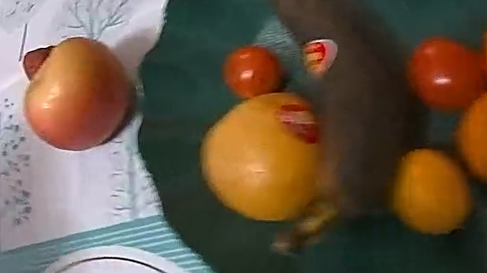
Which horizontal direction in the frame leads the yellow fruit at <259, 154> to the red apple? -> Left.
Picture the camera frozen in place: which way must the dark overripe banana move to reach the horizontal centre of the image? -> Left.
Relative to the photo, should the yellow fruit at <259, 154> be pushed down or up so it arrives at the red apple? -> Up.
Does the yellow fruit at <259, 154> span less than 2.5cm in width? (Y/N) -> N.
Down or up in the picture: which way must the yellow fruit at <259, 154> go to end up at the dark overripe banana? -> Up.
